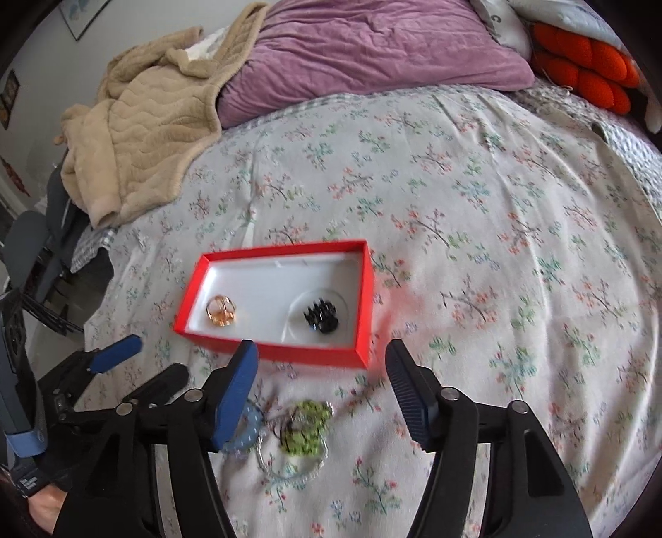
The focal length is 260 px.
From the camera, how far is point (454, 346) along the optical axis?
179 mm

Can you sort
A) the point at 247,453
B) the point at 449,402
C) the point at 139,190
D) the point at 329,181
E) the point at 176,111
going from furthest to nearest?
the point at 139,190
the point at 176,111
the point at 329,181
the point at 247,453
the point at 449,402

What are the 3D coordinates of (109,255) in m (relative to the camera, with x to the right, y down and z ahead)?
(-0.659, -0.074, 0.575)

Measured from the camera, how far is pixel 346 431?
0.175 meters

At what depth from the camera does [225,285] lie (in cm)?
25.0

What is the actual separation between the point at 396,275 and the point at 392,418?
13.0 cm

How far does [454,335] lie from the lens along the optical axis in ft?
0.605

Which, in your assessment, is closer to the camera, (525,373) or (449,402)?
(449,402)

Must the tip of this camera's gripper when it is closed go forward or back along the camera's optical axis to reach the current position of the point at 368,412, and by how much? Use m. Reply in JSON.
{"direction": "forward", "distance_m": 0.047}

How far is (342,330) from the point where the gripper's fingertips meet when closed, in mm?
63

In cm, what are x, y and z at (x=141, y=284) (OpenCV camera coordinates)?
(-35.0, 0.9, 39.8)

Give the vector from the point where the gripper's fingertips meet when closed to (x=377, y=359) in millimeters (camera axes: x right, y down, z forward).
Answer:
(44, 30, 72)

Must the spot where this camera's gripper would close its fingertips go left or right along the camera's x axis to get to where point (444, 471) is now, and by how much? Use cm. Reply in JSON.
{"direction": "right", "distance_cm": 2.8}

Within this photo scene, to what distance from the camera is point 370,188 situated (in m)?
0.299

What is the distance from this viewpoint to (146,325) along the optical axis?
1.006ft

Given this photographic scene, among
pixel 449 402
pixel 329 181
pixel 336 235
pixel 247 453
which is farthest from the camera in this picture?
pixel 329 181

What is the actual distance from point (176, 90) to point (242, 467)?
92.0 cm

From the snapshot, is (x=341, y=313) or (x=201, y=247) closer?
(x=341, y=313)

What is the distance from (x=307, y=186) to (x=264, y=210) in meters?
0.070

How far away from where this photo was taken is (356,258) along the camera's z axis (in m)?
0.211

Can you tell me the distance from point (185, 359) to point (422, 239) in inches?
11.47

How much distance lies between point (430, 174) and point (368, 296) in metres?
0.193

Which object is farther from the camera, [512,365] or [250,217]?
[250,217]

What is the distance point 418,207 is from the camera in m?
0.258

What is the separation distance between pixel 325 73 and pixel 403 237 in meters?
0.463

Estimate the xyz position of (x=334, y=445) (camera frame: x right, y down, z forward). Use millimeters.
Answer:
(9, 132, 173)

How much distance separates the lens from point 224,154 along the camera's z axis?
0.422 meters
